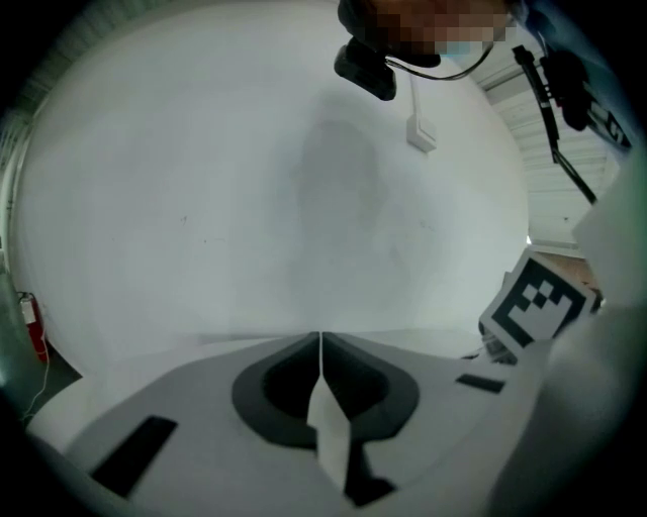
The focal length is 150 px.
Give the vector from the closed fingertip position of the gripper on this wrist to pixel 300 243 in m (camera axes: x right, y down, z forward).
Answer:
(-0.054, -0.083, 0.192)

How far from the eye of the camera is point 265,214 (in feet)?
0.911

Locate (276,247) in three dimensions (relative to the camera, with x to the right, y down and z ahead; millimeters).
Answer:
(-92, -21, 292)

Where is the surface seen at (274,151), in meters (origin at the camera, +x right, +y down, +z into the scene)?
(-0.098, -0.215, 0.262)

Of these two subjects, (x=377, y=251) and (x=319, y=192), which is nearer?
(x=319, y=192)

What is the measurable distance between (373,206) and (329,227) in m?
0.118

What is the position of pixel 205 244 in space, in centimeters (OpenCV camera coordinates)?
(-23.2, -2.7, 25.7)

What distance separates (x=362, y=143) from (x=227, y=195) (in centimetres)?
31.4

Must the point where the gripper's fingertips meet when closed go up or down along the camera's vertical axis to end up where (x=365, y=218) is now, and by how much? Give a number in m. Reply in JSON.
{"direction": "up", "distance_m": 0.143}

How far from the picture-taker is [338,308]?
1.117 ft

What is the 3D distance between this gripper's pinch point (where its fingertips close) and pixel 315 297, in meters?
0.219

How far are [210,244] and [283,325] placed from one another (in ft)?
0.745

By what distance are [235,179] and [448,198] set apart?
590 millimetres

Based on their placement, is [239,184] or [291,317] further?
[291,317]

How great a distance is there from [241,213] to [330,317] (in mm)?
292

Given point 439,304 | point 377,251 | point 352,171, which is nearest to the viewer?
point 352,171

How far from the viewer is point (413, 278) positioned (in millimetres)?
387

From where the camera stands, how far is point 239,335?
293 mm

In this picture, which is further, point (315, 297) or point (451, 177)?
point (451, 177)

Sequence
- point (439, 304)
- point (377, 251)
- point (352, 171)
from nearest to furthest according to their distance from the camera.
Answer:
point (352, 171), point (377, 251), point (439, 304)

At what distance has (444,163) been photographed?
37.0cm

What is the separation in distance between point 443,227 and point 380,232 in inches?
9.69

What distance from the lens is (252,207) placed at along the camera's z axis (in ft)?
0.884

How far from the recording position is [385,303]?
37.2 cm

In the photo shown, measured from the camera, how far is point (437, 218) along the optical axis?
0.385 m

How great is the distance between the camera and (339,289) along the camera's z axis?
33.5cm

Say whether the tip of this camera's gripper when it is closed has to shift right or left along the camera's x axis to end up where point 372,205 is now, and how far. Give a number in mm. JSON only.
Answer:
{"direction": "right", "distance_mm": 103}
